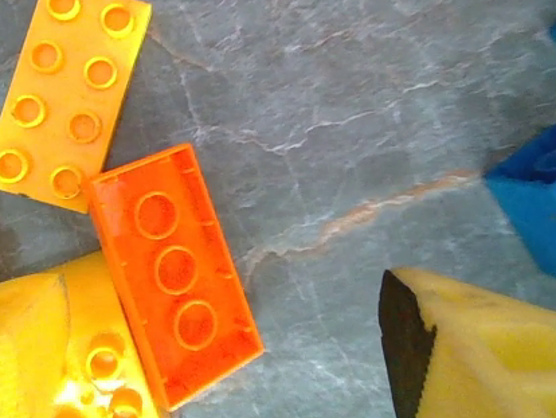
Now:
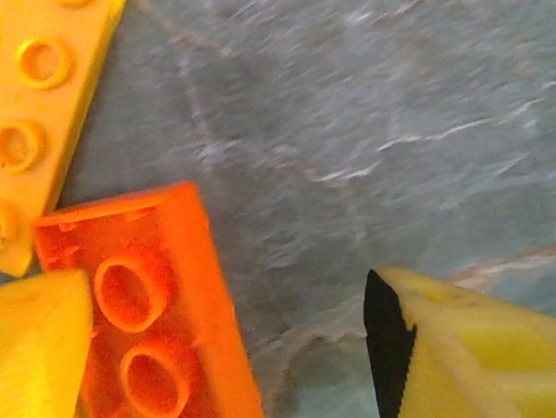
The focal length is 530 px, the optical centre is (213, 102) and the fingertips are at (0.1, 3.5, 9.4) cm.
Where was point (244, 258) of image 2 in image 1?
[223, 202]
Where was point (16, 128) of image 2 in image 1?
[85, 114]
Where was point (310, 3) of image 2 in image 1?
[263, 38]
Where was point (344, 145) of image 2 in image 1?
[285, 128]
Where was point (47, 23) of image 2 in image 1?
[102, 49]
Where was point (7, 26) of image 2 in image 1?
[76, 51]
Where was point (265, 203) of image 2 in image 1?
[236, 166]
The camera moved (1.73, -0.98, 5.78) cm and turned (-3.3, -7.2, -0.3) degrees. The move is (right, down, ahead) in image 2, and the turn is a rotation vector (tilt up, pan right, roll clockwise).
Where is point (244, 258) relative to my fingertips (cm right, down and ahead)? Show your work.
In image 1: (223, 202)
Lens distortion: small
Corrected for the turn = (223, 202) rotated by (3.3, 7.2, 0.3) degrees = (289, 172)
Shift in y = 172 − 258 = -86 px
Pixels from centre = 172 − 102 = 70 px
Depth = (focal length × move down − pixels from centre × move ahead) ÷ shift = (530 × (-0.98) − 70 × 5.78) ÷ (-86) = (-519.4 − 404.6) ÷ (-86) = -924 ÷ (-86) = 10.7 cm
Right of the camera = (x − centre x) × depth ÷ focal length = (244 − 213) × 10.7 ÷ 530 = 0.6 cm
Down from the camera = (y − centre y) × depth ÷ focal length = (258 − 102) × 10.7 ÷ 530 = 3.1 cm
Offset = (right, down, depth) − fingertips = (0.6, 3.1, 10.7) − (0.1, 3.5, 9.4) = (0.5, -0.4, 1.3) cm
Between the fingers? maybe
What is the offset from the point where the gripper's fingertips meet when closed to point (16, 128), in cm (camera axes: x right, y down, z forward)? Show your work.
In image 1: (85, 114)
Lens distortion: small
Corrected for the turn = (85, 114) rotated by (3.3, 7.2, 0.3) degrees = (154, 83)
Shift in x = 154 − 16 = 138 px
Pixels from centre = 154 − 213 = -59 px
Depth = (focal length × move right − pixels from centre × move ahead) ÷ shift = (530 × 1.73 − (-59) × 5.78) ÷ 138 = (916.9 − (-341.02)) ÷ 138 = 1257.92 ÷ 138 = 9.1 cm
Right of the camera = (x − centre x) × depth ÷ focal length = (16 − 213) × 9.1 ÷ 530 = -3.4 cm
Down from the camera = (y − centre y) × depth ÷ focal length = (128 − 102) × 9.1 ÷ 530 = 0.4 cm
Offset = (right, down, depth) − fingertips = (-3.4, 0.4, 9.1) − (0.1, 3.5, 9.4) = (-3.5, -3.1, -0.3) cm
Between the fingers? no
